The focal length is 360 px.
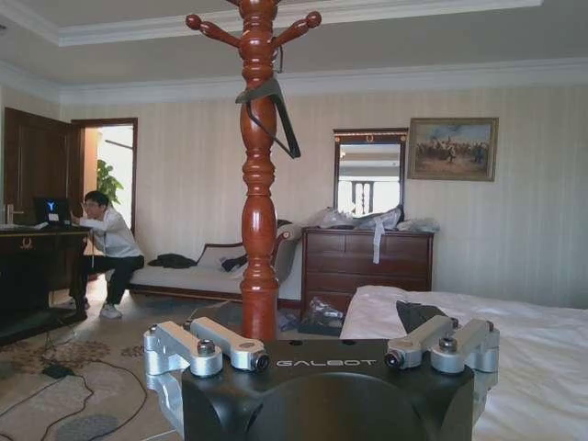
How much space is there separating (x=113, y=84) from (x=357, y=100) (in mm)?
2946

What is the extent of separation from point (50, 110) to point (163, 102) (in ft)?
4.771

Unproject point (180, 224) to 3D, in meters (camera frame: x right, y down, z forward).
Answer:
(-1.342, -0.010, 4.211)

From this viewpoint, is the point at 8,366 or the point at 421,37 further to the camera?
the point at 421,37

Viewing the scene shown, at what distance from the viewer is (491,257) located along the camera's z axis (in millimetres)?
3504

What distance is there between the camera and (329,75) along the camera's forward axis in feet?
12.516

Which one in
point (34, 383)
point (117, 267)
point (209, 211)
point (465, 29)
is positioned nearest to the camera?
point (34, 383)

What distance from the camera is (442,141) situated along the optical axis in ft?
11.747

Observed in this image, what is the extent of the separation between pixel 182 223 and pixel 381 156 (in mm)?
2354

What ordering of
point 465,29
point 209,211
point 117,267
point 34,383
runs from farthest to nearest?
point 209,211 > point 117,267 > point 465,29 > point 34,383

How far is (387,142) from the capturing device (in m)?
3.660

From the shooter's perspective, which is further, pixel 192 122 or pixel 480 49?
pixel 192 122

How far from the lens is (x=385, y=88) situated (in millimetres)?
3696

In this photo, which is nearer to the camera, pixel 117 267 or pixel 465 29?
pixel 465 29

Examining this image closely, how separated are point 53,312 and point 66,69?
264.7cm

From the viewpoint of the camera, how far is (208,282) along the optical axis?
3335 mm

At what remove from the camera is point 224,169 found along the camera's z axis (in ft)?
13.413

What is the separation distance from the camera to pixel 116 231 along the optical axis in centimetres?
345.8

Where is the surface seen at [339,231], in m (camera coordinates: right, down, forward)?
(0.400, 0.060, 3.331)

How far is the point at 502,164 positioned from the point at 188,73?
11.073ft

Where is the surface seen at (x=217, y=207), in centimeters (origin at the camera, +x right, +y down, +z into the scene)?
(-89.1, -20.8, 411.1)

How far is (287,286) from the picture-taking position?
3.881 m

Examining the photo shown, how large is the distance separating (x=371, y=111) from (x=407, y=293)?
97.98 inches
